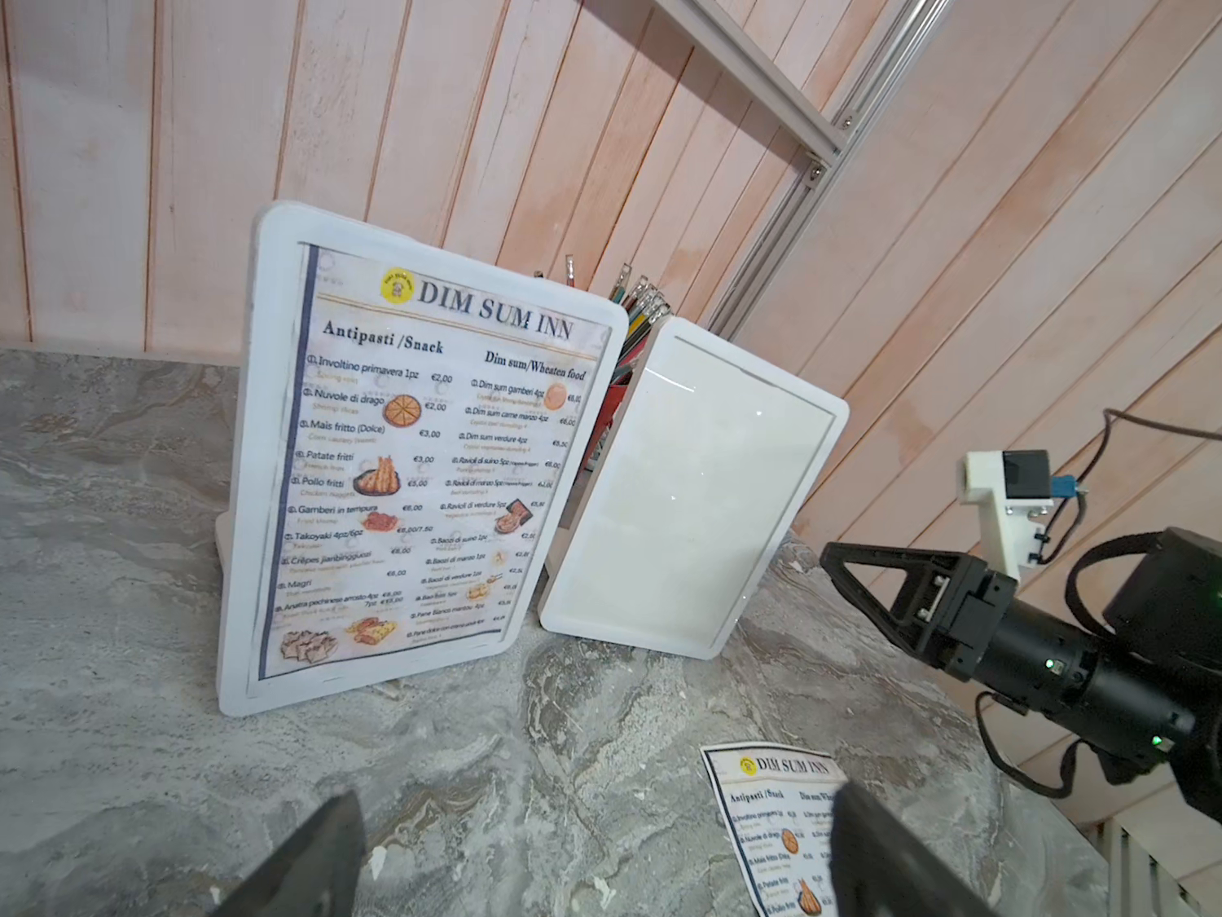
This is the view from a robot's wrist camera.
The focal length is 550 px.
- the menu sheet located at x=443, y=378, width
- ~5.2 in.
